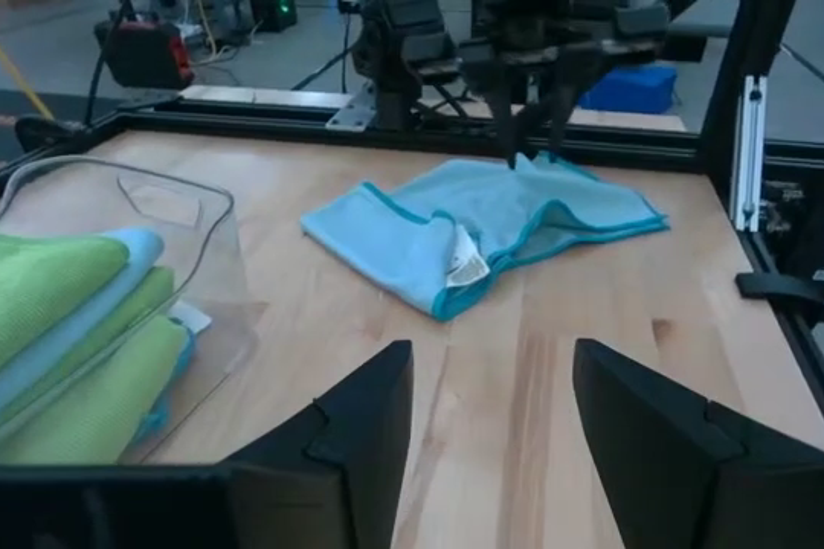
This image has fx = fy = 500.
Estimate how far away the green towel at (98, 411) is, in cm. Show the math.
Real span ≈ 4.1 cm
Opposite edges: (75, 384), (126, 445)
Apparent span = √((126 − 75)² + (445 − 384)²) = 80 px
Depth = focal length × real span / apparent span = 500 × 4.1 / 80 = 25.6 cm
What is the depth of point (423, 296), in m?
0.36
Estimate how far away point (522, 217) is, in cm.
42.9
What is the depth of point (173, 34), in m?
3.04
